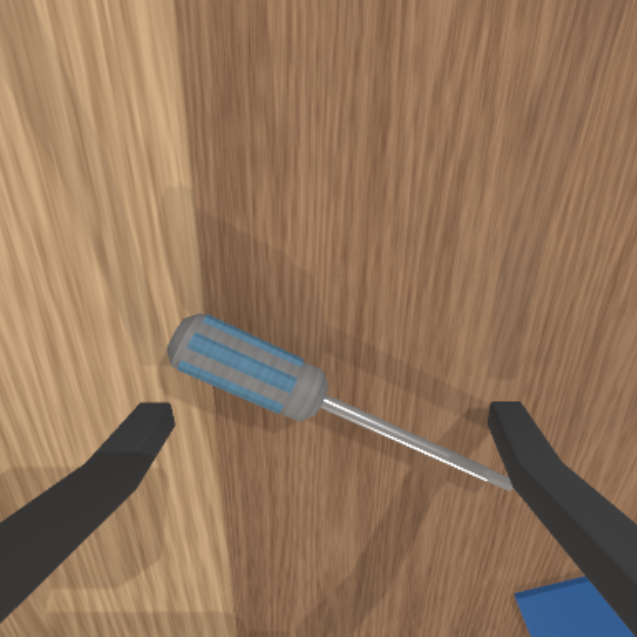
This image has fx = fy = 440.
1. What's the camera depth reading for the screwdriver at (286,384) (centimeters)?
12.0 centimetres
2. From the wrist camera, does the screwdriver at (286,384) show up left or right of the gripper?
Left
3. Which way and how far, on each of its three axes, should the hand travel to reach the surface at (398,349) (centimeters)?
Right 2.1 centimetres / up 1.9 centimetres / forward 0.7 centimetres
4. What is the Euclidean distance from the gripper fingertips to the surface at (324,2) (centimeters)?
10.7 centimetres
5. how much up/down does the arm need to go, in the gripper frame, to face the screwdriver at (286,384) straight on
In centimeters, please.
Up 1.7 centimetres
